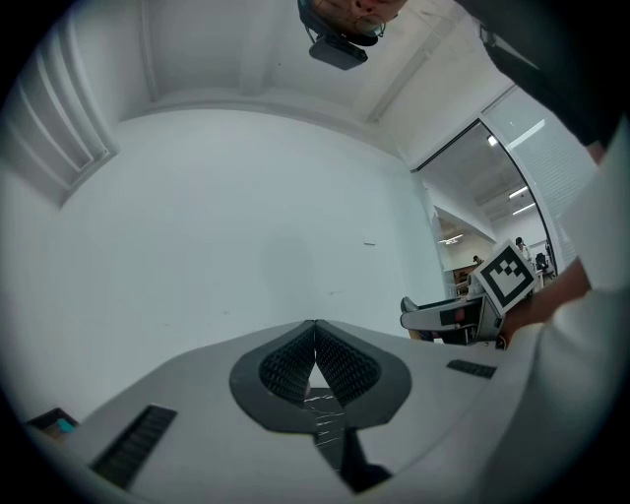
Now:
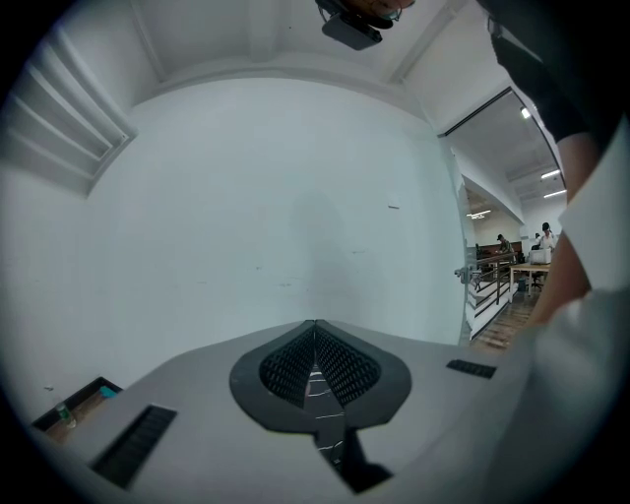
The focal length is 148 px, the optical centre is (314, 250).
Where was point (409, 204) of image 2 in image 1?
[385, 240]
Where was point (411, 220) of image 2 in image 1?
[388, 257]
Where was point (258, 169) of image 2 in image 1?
[231, 204]
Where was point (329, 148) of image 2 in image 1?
[305, 185]
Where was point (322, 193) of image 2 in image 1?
[297, 231]
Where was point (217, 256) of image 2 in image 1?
[181, 295]
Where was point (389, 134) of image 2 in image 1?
[364, 172]
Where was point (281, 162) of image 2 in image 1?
[255, 198]
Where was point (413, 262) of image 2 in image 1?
[392, 298]
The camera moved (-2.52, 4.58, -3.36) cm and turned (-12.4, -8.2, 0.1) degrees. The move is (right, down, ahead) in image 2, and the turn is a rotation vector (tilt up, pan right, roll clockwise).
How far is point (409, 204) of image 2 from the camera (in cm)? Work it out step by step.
Match in image 1: (385, 240)
Lens distortion: too large to triangulate
Depth by eye: about 87.2 cm
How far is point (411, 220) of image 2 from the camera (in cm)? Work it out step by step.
Match in image 1: (388, 257)
Lens distortion: too large to triangulate
Depth by eye: about 86.6 cm
